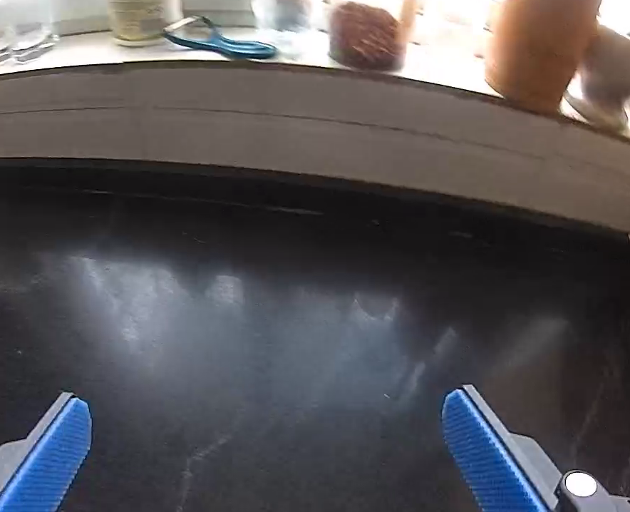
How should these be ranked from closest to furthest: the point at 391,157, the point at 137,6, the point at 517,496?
the point at 517,496 → the point at 137,6 → the point at 391,157

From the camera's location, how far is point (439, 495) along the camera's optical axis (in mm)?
309

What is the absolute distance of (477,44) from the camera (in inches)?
15.29

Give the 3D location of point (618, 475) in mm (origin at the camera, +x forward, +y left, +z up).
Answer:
(315, -310, -210)

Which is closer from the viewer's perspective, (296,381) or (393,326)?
(296,381)

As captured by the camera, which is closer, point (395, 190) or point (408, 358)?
point (408, 358)

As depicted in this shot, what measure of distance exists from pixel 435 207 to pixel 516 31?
21.6 cm

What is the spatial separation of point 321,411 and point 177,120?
1.061 feet

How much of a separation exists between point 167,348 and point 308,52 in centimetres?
30.7

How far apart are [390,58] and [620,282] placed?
40.4cm

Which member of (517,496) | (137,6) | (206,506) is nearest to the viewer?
(517,496)

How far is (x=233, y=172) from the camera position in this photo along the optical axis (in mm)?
474

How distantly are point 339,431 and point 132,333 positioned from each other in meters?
0.208

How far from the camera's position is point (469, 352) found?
39.6cm

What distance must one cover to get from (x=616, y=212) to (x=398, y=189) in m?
0.290

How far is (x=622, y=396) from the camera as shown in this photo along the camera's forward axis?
1.217ft

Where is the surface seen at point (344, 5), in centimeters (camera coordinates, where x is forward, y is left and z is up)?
(35.9, -3.3, 23.2)

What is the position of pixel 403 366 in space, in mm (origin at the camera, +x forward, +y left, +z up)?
(383, -81, -99)

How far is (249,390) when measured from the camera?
356mm

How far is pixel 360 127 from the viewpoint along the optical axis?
16.64 inches

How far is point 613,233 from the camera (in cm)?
47.2

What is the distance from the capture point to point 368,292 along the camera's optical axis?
1.414 feet

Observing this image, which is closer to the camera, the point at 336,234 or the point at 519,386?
the point at 519,386
